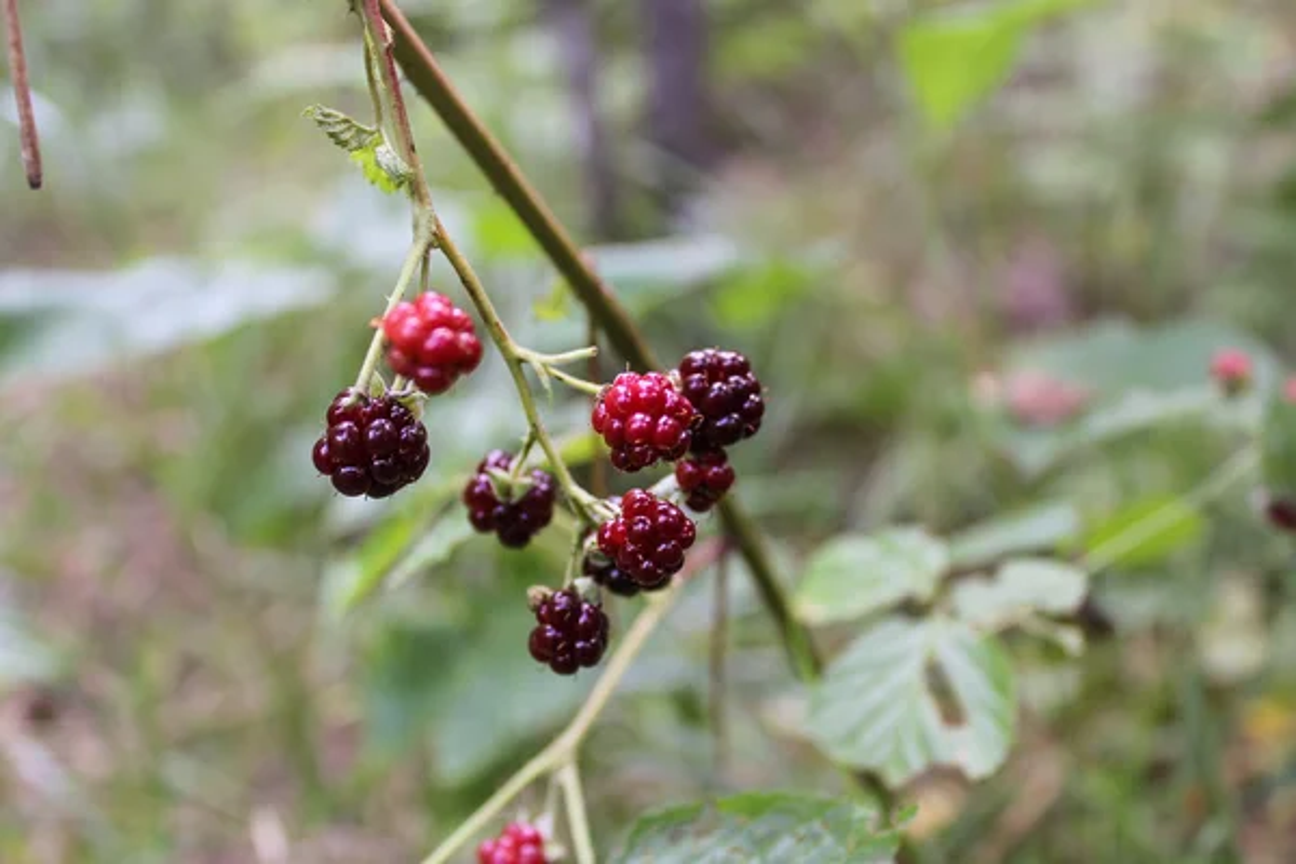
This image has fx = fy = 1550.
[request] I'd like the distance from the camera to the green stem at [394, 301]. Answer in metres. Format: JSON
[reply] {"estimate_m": 0.169}
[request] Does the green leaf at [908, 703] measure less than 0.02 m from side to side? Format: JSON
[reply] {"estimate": false}
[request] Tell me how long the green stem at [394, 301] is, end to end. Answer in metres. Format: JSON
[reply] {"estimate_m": 0.021}
